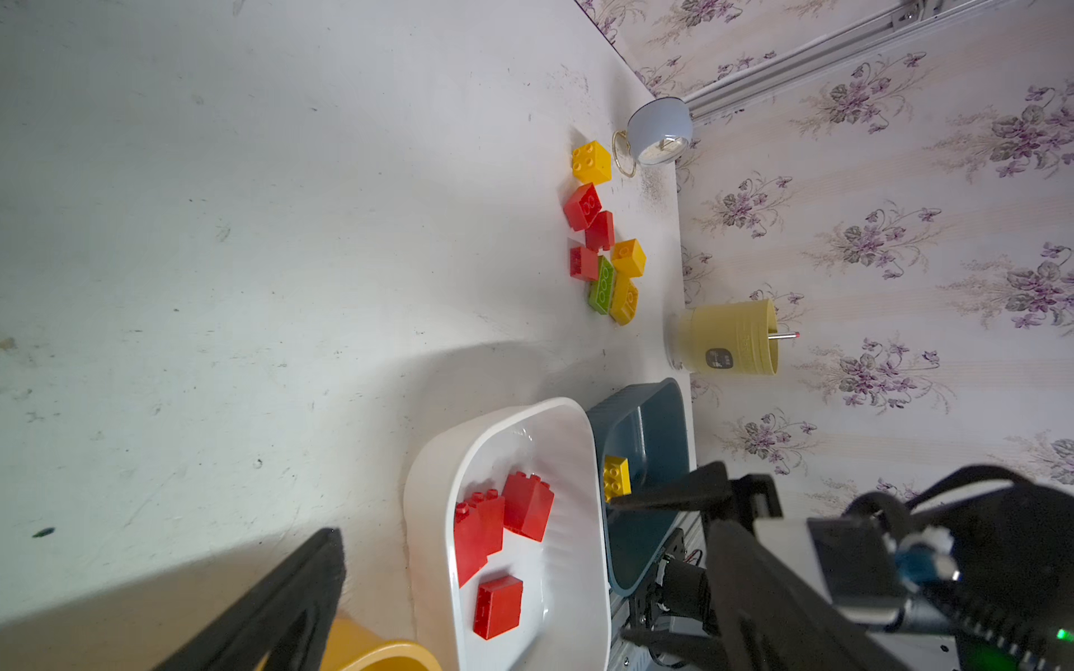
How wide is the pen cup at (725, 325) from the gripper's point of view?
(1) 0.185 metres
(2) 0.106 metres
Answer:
(2) 0.106 metres
